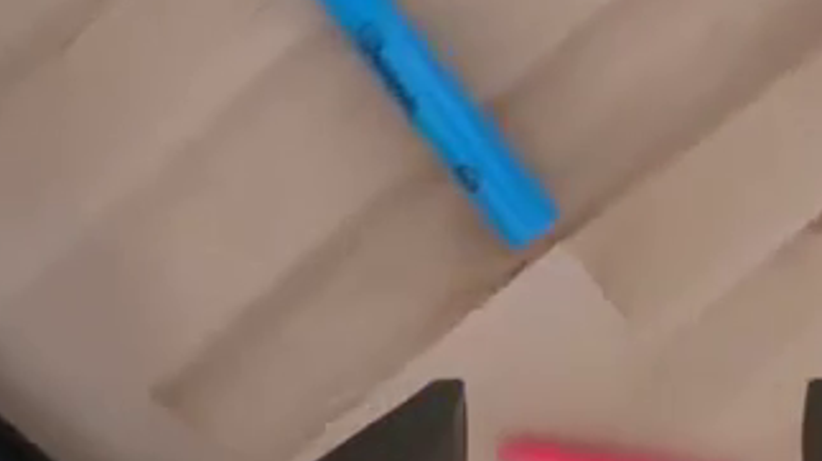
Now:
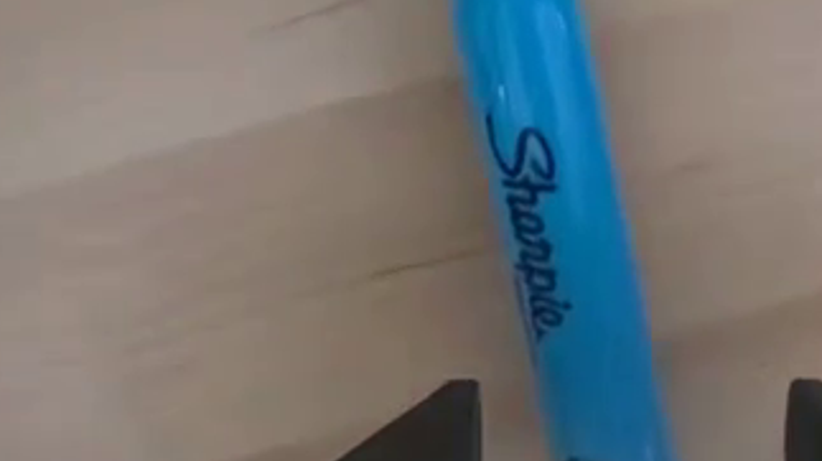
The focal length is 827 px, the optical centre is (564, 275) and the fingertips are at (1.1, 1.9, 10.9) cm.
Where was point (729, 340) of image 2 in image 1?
[525, 90]
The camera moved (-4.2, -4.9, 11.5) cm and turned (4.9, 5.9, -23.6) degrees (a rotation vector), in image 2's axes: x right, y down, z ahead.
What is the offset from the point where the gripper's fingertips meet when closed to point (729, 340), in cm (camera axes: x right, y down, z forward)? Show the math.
Match in image 1: (525, 90)
Lens distortion: small
Without the rotation = (525, 90) rotated by (-4.9, -5.9, 23.6) degrees = (505, 143)
Shift in x = 505 - 729 = -224 px
Pixels from centre = 505 - 564 = -59 px
Depth = (focal length · move right - pixels from centre · move ahead) / shift = (827 · (-4.2) - (-59) · 11.5) / (-224) = (-3473.4 - (-678.5)) / (-224) = -2794.9 / (-224) = 12.5 cm
Right of the camera = (x - centre x) · depth / focal length = (729 - 564) · 12.5 / 827 = 2.5 cm
Down from the camera = (y - centre y) · depth / focal length = (340 - 275) · 12.5 / 827 = 1.0 cm
From the fingertips = (right, down, depth) - fingertips = (2.5, 1.0, 12.5) - (1.1, 1.9, 10.9) = (1.4, -0.9, 1.6) cm
Is that point where the fingertips would close? no
